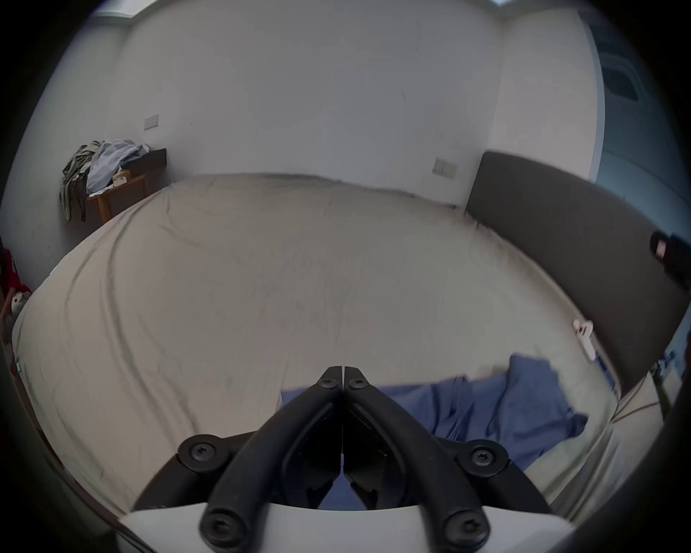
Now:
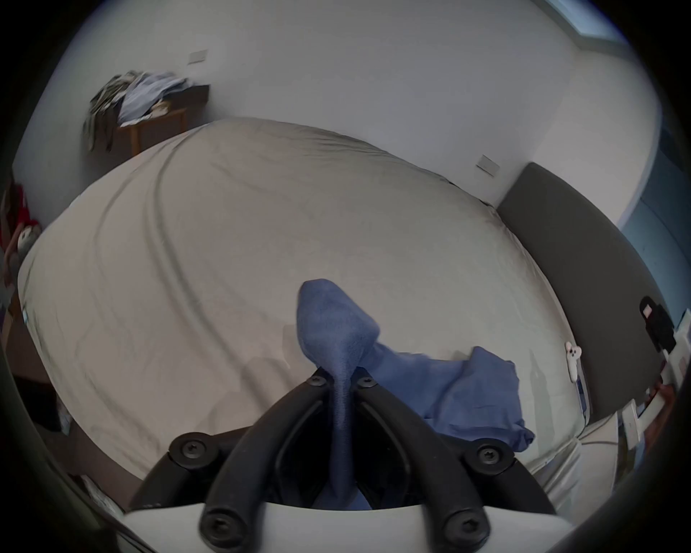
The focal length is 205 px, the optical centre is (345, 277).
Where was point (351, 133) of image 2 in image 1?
[302, 171]
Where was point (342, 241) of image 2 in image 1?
[269, 279]
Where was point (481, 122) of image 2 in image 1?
[425, 126]
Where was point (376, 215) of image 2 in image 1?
[314, 245]
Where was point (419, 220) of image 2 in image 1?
[367, 239]
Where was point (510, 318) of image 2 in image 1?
[494, 317]
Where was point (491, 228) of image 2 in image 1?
[459, 228]
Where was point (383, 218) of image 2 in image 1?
[323, 246]
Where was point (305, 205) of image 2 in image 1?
[237, 251]
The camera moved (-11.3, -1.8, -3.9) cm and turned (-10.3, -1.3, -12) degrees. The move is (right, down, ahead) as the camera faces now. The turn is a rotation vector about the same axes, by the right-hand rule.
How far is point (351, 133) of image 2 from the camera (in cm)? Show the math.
Same point in image 1: (302, 171)
Lens distortion: too large to triangulate
Depth ~ 104.7 cm
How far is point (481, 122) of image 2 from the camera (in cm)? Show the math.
Same point in image 1: (425, 126)
Lens distortion: too large to triangulate
Depth ~ 83.6 cm
